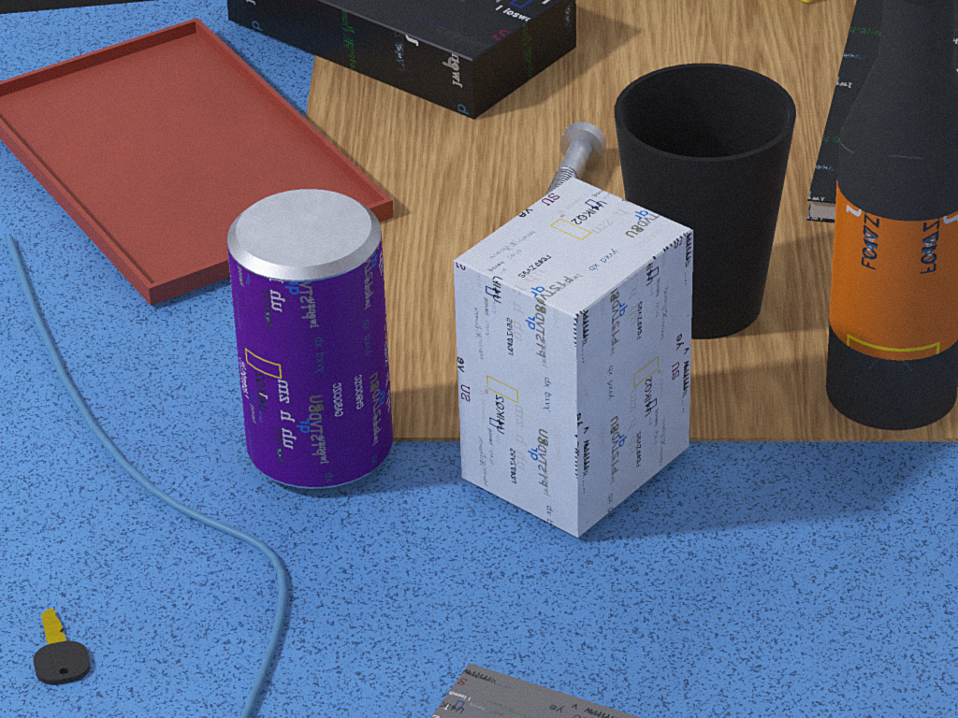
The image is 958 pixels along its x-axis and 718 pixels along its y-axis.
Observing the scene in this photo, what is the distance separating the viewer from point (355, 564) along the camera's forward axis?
4.247 ft

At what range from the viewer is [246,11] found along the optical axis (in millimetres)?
1641

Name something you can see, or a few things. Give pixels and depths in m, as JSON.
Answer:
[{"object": "bolt", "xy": [578, 151], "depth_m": 1.511}, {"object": "cup", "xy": [711, 187], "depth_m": 1.347}]

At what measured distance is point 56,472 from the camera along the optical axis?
53.13 inches

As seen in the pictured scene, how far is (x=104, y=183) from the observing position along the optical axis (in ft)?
5.002

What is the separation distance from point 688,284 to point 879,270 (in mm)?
86

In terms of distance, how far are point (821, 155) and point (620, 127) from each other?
186 millimetres

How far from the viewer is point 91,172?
153.3cm

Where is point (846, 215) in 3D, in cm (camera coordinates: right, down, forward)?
(16.0, -6.2, 130.3)

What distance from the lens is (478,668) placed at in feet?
3.937

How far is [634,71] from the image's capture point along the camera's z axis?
5.257 feet

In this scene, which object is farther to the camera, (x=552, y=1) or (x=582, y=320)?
(x=552, y=1)

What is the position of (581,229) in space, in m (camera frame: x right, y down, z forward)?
(0.044, -0.055, 1.277)

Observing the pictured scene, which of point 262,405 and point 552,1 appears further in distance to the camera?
point 552,1

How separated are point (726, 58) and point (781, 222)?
0.156 meters

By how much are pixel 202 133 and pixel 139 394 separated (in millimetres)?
214

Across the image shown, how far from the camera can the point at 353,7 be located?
1590 millimetres

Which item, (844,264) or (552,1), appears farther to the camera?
(552,1)
